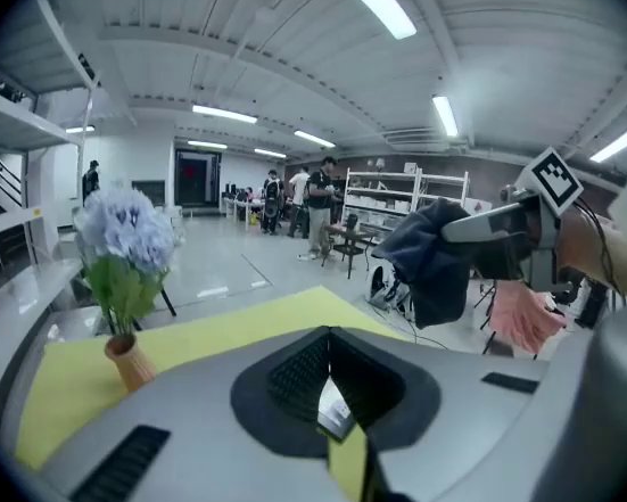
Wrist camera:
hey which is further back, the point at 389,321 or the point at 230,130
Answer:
The point at 230,130
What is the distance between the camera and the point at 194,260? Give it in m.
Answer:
2.48 meters
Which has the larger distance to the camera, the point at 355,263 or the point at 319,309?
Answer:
The point at 355,263
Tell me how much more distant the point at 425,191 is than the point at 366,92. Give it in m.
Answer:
1.35 meters
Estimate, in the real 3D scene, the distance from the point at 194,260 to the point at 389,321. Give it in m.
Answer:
2.91 meters
